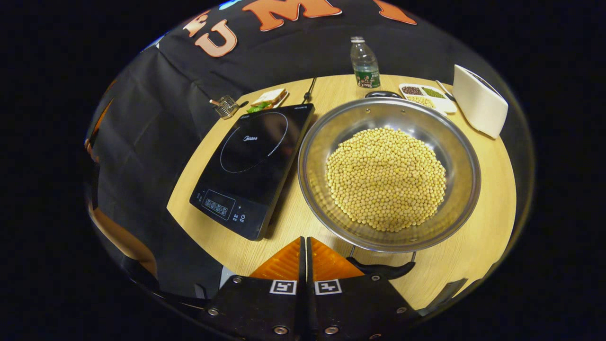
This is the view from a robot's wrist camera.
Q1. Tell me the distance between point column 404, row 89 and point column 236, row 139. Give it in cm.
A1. 50cm

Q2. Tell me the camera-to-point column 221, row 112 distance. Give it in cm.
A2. 54cm

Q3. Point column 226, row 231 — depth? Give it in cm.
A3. 27cm

